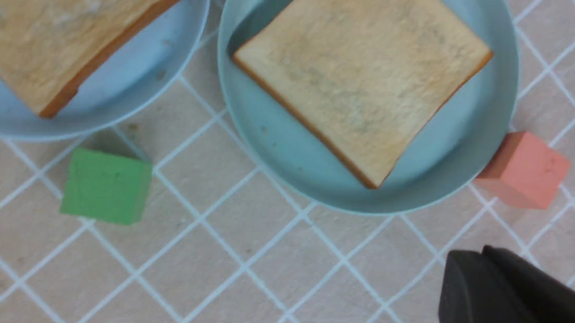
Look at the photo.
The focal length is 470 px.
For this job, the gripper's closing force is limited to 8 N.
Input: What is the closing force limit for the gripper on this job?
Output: 8 N
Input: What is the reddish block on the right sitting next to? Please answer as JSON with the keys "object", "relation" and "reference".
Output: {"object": "reddish block", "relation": "next to", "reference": "blue-green plate"}
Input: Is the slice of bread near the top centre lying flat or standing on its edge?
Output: Lying flat
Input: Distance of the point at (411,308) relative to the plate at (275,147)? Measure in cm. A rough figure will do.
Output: 13 cm
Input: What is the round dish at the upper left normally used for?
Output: It is normally used for holding or serving food.
